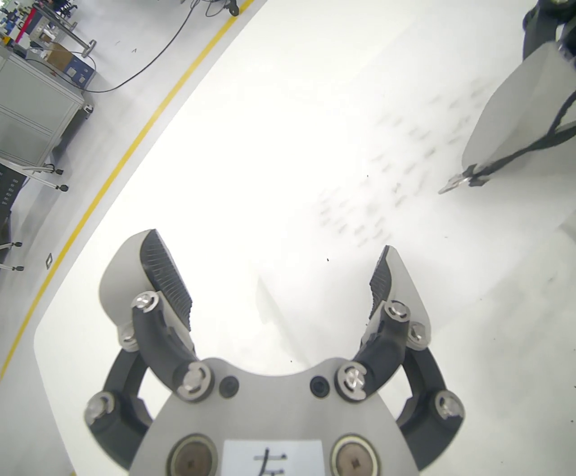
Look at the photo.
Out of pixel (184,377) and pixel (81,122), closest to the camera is pixel (184,377).
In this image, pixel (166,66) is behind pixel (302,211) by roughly 1.46 metres.
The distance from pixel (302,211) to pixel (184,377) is 0.16 metres.
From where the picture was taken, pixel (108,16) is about 2.69 metres away.
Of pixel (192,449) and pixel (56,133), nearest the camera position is pixel (192,449).
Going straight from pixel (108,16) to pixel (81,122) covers 2.10 metres.
